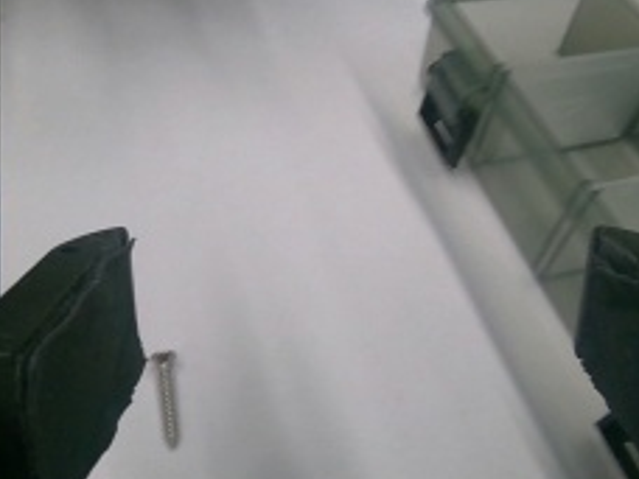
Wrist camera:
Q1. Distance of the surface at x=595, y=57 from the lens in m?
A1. 0.187

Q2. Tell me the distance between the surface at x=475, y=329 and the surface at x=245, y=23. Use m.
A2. 0.164

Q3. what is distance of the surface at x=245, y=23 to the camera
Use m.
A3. 0.259

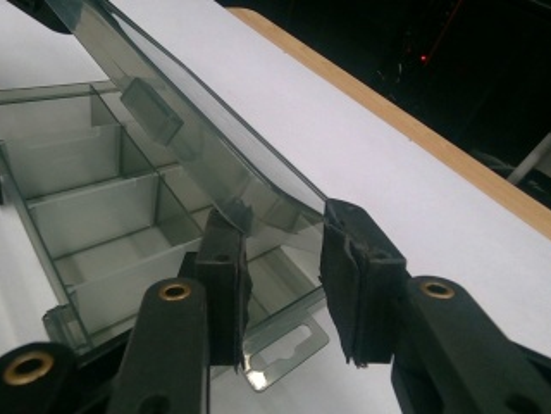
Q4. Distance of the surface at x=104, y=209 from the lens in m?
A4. 0.186

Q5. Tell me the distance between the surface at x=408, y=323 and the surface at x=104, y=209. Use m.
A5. 0.163

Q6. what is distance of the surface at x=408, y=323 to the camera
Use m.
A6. 0.069

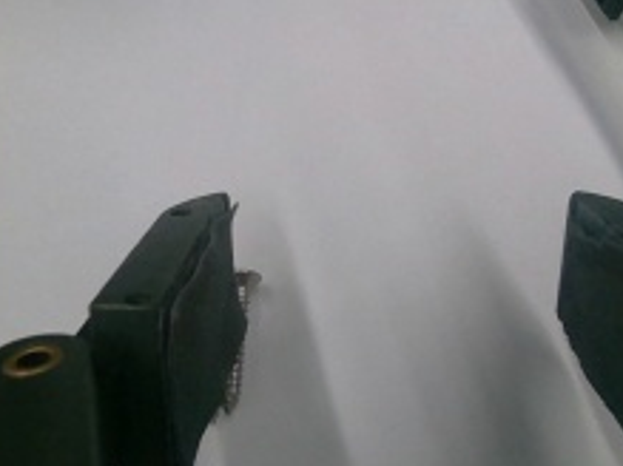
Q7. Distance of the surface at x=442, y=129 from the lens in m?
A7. 0.134

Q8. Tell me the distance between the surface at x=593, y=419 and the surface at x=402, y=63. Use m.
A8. 0.086

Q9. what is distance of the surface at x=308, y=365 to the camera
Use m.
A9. 0.111

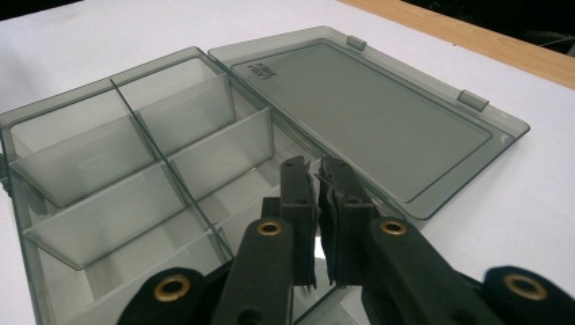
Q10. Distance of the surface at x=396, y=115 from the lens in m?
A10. 0.221

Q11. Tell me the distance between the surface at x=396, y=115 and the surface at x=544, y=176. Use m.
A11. 0.098

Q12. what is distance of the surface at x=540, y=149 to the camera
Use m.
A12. 0.196

